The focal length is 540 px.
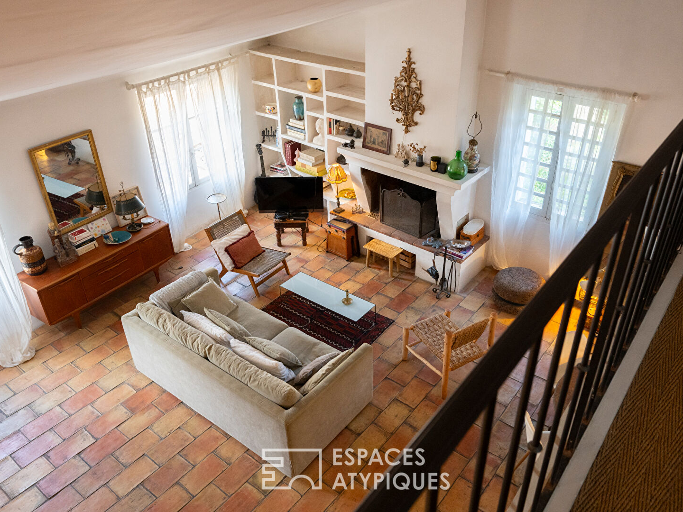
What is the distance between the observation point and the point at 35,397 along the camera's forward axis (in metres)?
5.20

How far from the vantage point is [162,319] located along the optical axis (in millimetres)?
4733

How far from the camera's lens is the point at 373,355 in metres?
5.11

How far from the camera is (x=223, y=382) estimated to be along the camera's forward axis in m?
4.21

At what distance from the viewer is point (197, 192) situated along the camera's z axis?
25.0ft

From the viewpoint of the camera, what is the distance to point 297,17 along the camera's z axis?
276cm

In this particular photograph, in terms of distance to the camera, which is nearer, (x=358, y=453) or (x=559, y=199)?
(x=358, y=453)

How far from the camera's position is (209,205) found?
310 inches

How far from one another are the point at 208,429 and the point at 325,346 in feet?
4.07

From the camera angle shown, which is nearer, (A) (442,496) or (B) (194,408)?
(A) (442,496)

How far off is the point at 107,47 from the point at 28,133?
188 inches

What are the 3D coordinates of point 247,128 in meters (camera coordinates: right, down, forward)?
(-1.37, -1.87, 7.96)

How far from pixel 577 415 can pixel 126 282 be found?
19.7 feet

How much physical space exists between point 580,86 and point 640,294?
4.14 m

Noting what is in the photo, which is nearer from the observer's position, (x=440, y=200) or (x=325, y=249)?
(x=440, y=200)

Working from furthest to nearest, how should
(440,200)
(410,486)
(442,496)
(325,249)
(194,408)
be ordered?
(325,249) → (440,200) → (194,408) → (442,496) → (410,486)

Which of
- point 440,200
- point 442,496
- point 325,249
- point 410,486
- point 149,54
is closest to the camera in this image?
point 410,486

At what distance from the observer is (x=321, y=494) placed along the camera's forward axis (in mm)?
4162

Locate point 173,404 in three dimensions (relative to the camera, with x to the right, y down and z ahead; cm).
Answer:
(-155, 137, 502)

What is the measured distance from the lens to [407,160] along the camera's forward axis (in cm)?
600

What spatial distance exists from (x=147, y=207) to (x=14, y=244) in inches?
64.4

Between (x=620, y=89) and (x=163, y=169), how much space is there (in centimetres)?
521

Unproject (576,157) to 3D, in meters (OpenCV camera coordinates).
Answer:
(2.34, -0.99, 5.33)
